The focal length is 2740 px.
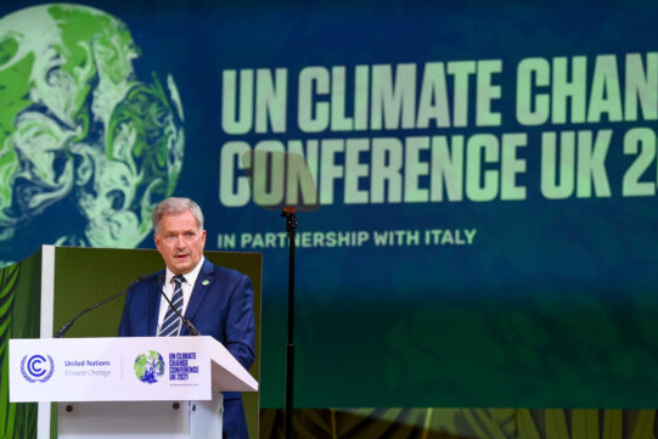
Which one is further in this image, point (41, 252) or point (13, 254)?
point (13, 254)

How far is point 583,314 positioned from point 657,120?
3.47 ft

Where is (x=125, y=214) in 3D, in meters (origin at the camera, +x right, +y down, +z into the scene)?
(-1.15, -0.03, 15.57)

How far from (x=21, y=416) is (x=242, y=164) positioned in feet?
22.9

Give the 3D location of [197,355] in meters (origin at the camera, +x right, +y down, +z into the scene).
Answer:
(-0.31, 0.32, 6.40)

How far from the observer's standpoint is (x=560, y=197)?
14.2m

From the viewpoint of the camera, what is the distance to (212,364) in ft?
21.4

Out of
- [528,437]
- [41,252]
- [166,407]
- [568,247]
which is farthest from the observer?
[568,247]

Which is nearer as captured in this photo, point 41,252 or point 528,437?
point 41,252

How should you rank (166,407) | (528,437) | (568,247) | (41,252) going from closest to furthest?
(166,407) → (41,252) → (528,437) → (568,247)

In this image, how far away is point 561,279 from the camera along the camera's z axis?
14122 millimetres

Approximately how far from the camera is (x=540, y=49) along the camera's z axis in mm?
14474

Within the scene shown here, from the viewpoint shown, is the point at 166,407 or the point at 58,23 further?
the point at 58,23

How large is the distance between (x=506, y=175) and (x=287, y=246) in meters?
1.26

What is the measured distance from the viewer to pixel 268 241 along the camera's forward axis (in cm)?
1499

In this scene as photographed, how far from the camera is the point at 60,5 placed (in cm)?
1613

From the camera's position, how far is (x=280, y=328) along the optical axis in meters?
14.8

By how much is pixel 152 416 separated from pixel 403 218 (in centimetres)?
809

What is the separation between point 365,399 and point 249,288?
6.72m

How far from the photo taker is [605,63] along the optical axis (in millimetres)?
14255

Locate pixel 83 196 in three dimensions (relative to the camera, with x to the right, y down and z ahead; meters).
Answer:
(-1.41, -0.13, 15.72)

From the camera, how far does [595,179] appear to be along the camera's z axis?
14106 mm

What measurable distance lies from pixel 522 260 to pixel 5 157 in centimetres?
343
